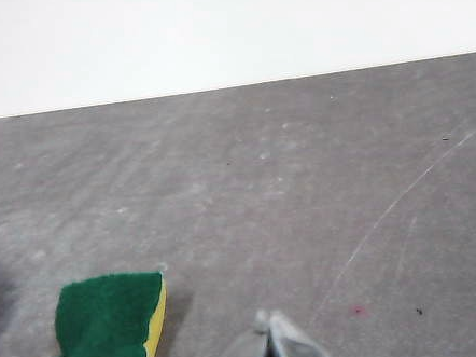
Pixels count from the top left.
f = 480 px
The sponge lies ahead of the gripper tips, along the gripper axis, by 137mm.
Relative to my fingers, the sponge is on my left.
